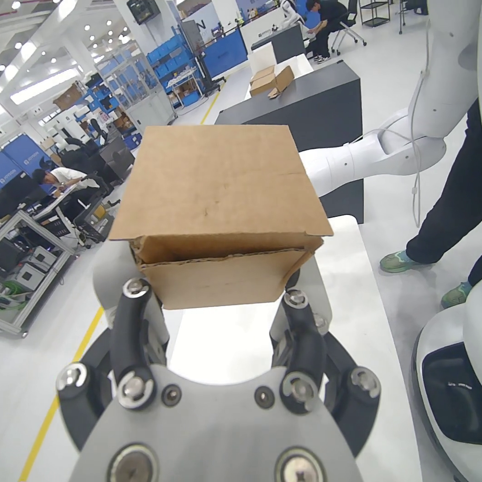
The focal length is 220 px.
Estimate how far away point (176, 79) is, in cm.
576.4
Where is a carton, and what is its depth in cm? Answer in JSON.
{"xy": [216, 206], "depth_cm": 8.6}
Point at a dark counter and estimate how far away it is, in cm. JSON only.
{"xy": [311, 108], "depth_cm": 97.8}
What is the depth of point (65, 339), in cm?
201.3
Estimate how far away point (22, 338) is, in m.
2.354
